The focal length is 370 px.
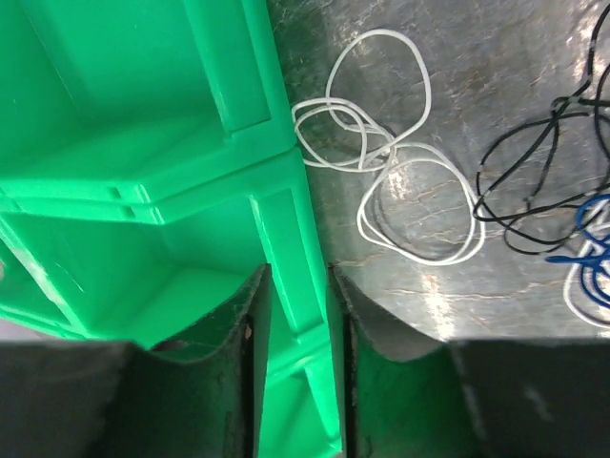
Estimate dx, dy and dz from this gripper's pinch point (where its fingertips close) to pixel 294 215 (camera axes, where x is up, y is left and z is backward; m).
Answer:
(0.025, 0.002, -0.030)

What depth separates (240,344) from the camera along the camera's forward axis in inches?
3.29

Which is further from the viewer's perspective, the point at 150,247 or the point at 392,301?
the point at 150,247

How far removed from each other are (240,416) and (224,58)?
12.0 centimetres

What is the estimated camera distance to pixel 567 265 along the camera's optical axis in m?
0.174

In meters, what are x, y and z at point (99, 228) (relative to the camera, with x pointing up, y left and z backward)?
(0.001, 0.146, -0.265)

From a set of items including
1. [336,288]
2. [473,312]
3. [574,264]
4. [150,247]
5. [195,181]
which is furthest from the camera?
[150,247]

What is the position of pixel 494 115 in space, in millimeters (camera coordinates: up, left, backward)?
(46, -78, -151)

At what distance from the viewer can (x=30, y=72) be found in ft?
0.723

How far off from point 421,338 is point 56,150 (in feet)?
0.746

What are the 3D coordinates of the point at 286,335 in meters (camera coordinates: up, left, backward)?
(-0.062, 0.010, -0.218)

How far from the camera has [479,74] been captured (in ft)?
0.474

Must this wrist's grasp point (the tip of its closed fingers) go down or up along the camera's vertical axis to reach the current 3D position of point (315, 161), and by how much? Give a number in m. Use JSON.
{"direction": "up", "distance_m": 0.054}

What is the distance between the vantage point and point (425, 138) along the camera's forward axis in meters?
0.168

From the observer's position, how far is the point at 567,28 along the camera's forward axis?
0.126 meters

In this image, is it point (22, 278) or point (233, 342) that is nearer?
point (233, 342)

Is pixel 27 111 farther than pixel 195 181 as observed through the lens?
Yes

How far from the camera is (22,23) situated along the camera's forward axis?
0.215 meters

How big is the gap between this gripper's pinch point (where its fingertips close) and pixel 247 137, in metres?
0.059

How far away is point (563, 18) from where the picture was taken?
12.5 centimetres

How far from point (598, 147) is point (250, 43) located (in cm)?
13.9

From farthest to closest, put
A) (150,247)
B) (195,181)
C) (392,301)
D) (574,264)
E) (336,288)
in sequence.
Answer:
(150,247), (392,301), (574,264), (195,181), (336,288)

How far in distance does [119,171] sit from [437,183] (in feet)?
0.465

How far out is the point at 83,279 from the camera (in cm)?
25.6

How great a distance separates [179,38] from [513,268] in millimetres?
204

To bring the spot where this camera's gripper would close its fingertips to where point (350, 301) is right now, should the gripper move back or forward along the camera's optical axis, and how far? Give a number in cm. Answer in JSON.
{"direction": "back", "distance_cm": 4.4}

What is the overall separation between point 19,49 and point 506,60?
25.7 centimetres
